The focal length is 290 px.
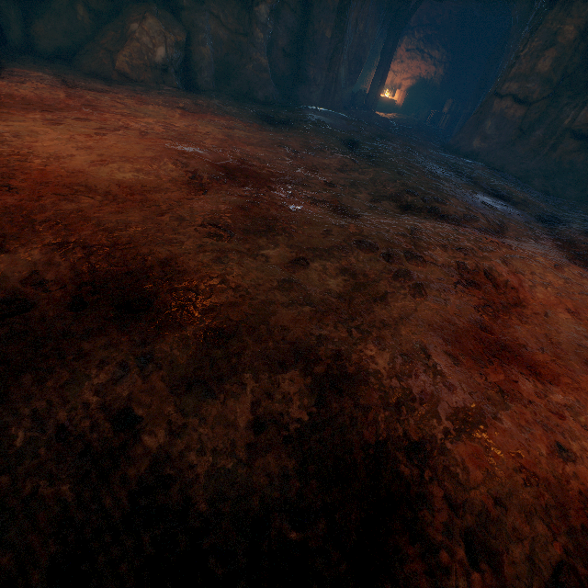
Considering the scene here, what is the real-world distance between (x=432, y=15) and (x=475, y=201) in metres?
15.9

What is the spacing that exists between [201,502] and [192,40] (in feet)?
30.9

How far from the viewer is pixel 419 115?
1645cm

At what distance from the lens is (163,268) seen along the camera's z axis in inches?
72.2

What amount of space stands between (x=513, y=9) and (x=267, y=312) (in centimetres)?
1484

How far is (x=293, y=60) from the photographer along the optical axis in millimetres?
9961

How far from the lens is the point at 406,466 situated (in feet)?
4.14

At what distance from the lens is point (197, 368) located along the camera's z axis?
1369 millimetres

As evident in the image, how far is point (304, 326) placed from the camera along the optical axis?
1707 millimetres

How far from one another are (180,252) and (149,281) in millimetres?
325

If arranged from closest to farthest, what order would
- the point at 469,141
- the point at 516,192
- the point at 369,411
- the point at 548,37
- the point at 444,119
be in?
the point at 369,411 < the point at 516,192 < the point at 548,37 < the point at 469,141 < the point at 444,119

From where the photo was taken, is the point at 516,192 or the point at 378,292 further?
the point at 516,192

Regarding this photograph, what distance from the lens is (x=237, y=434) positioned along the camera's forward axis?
3.94ft

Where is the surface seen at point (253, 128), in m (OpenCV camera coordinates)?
(-0.74, -3.02, 5.36)

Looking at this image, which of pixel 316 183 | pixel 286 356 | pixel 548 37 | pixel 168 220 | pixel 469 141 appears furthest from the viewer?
pixel 469 141

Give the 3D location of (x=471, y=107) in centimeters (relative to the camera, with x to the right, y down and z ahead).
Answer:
(771, -811, 1275)

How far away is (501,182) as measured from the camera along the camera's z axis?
6.94 meters

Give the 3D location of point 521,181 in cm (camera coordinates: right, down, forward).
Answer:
(603, -299, 780)

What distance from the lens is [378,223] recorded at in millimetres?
2998

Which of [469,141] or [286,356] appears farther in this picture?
[469,141]

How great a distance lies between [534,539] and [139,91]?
307 inches

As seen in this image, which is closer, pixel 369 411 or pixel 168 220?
pixel 369 411

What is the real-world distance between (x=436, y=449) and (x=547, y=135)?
10.1m
